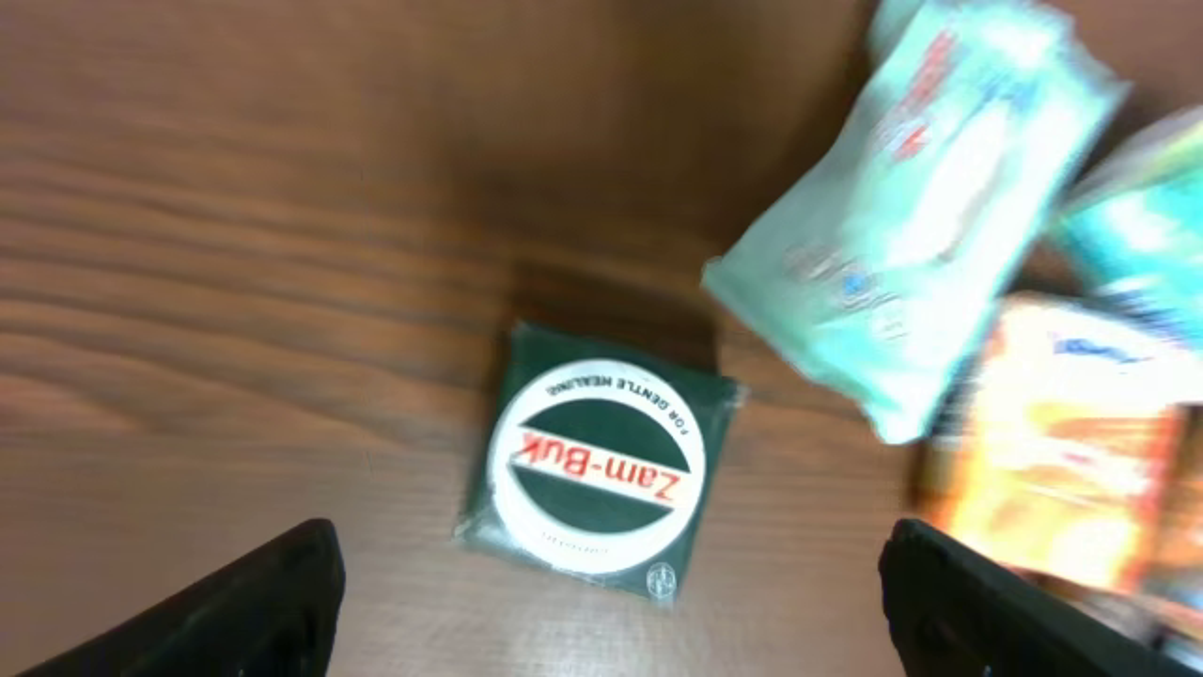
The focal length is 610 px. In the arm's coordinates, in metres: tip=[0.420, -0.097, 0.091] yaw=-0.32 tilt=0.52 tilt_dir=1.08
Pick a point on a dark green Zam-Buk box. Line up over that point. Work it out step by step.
Dark green Zam-Buk box: pixel (587, 501)
Spot straight below the gripper: (577, 481)
Offset right in the picture ≈ 0.002 m
Offset up in the picture ≈ -0.005 m
Picture right, in the arm's axes = (cos(yaw), sin(yaw)) = (cos(-0.32), sin(-0.32)) = (0.949, -0.315)
Picture up, in the arm's axes = (-sin(yaw), cos(yaw)) = (0.315, 0.949)
Move = offset right × picture right + offset up × picture up = 0.002 × (0.949, -0.315) + (-0.005) × (0.315, 0.949) = (0.000, -0.005) m
Goal = tip + move = (0.420, -0.097) + (0.000, -0.005) = (0.420, -0.102) m
Distance to move = √(0.000² + (-0.005)²) = 0.005 m
Lined up to begin with (within 0.02 m)? 0.005 < 0.02, so yes
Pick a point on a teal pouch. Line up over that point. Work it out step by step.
Teal pouch: pixel (861, 275)
Spot straight below the gripper: (577, 481)
Offset right in the picture ≈ 0.071 m
Offset up in the picture ≈ 0.054 m
Picture right, in the arm's axes = (cos(yaw), sin(yaw)) = (cos(-0.32), sin(-0.32)) = (0.949, -0.315)
Picture up, in the arm's axes = (-sin(yaw), cos(yaw)) = (0.315, 0.949)
Move = offset right × picture right + offset up × picture up = 0.071 × (0.949, -0.315) + 0.054 × (0.315, 0.949) = (0.084, 0.029) m
Goal = tip + move = (0.420, -0.097) + (0.084, 0.029) = (0.504, -0.068) m
Distance to move = √(0.084² + 0.029²) = 0.089 m
Lined up to begin with (within 0.02 m)? 0.089 ≥ 0.02, so no
